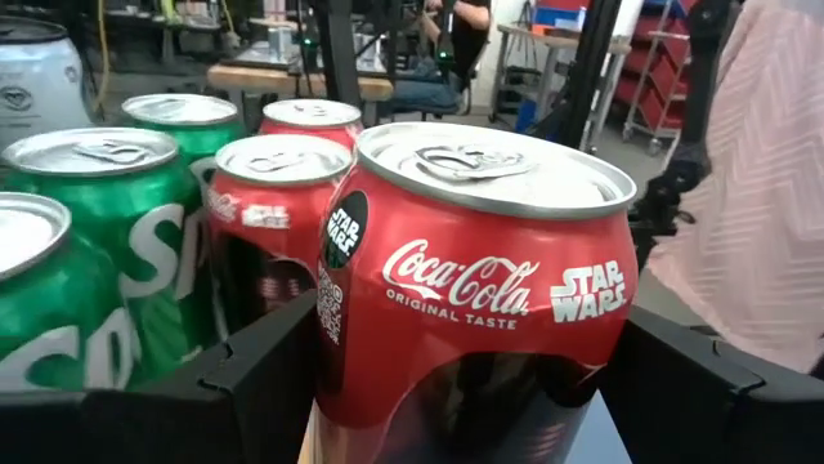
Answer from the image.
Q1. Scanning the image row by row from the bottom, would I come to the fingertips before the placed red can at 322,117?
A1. yes

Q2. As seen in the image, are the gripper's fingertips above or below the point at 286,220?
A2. below

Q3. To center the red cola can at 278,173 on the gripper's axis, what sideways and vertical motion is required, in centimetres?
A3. 6.1 to the left, 2.5 up

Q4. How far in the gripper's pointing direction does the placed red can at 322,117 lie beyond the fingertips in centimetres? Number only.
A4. 14.4

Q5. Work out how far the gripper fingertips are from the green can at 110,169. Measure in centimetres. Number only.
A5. 13.1

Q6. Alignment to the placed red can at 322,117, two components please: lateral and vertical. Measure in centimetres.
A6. 6.3 to the left, 3.8 up

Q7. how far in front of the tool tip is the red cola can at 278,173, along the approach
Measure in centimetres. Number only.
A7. 5.7

